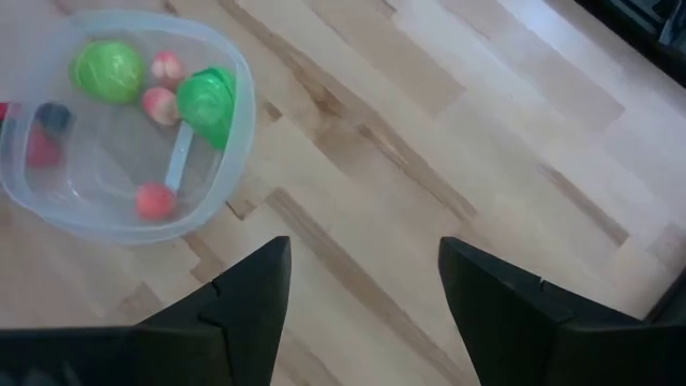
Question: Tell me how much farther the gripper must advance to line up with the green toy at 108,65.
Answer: 187 mm

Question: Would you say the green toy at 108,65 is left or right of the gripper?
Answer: left

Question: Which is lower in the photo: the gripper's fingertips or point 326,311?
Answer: point 326,311

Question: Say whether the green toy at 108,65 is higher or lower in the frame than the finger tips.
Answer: higher

